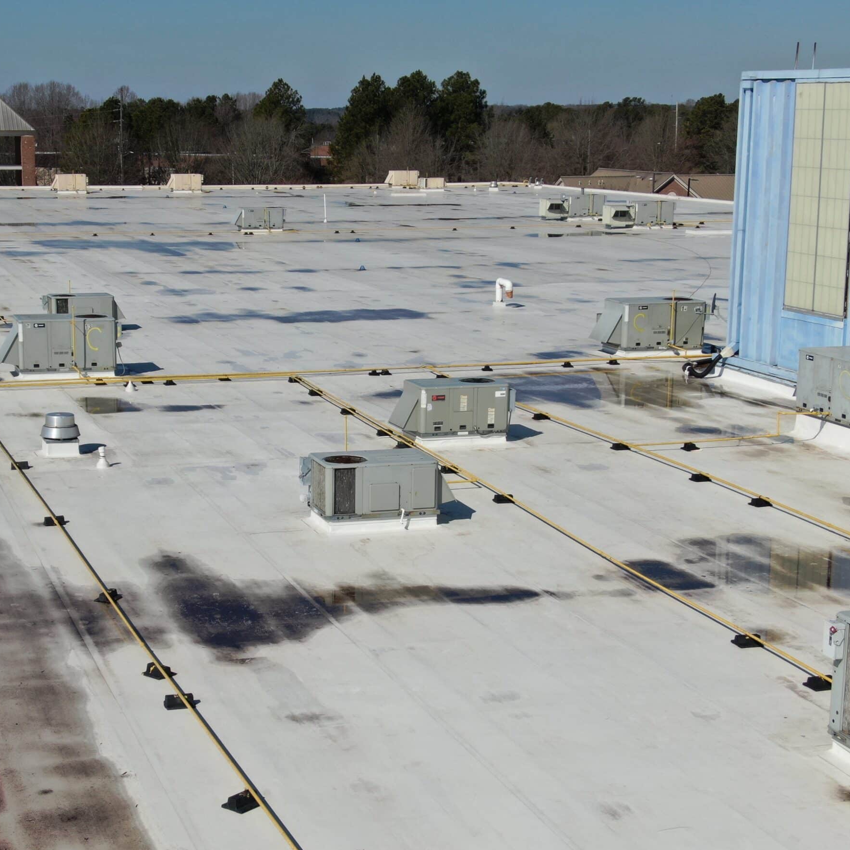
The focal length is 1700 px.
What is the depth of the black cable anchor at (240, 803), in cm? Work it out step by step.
Edge pixels: (222, 808), (252, 795)
Physical size ≈ 31.1 cm
Size in pixels = √((252 − 222)² + (808 − 795)²) = 33 px
Depth = focal length × physical size ÷ size in pixels = 1700 × 31.1 ÷ 33 = 1602.1 cm
